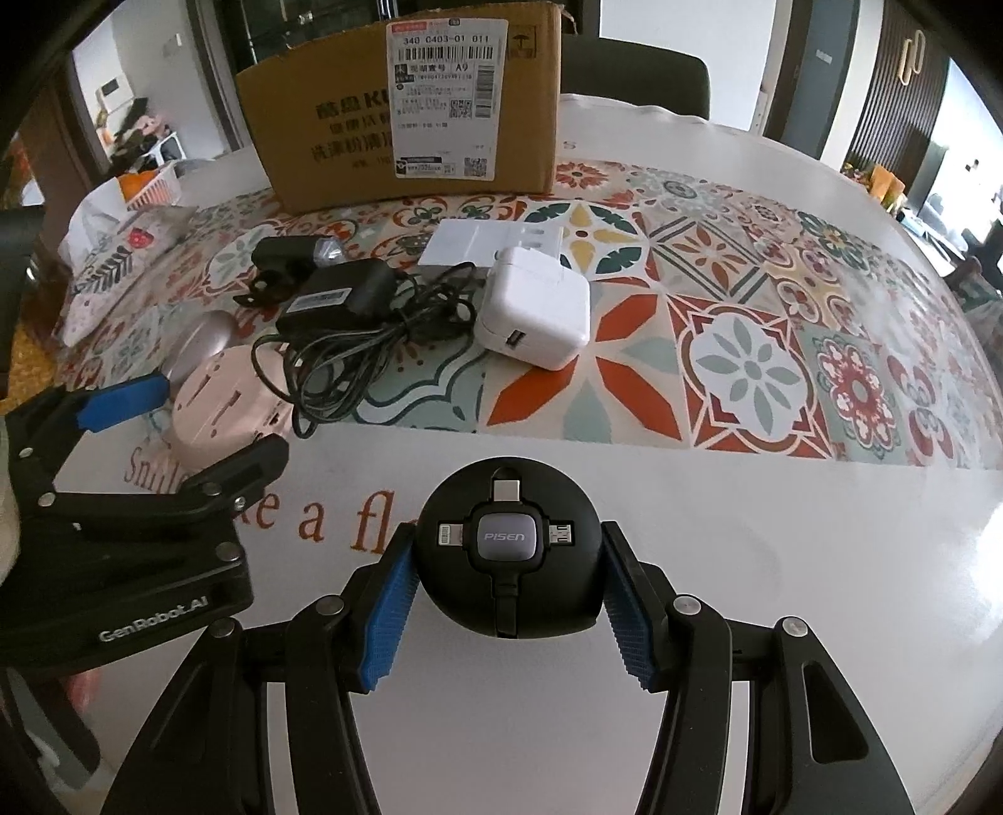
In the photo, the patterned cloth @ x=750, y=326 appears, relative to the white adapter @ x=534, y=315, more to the right.
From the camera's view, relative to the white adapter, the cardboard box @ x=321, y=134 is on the left.
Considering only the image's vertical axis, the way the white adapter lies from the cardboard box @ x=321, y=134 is down.
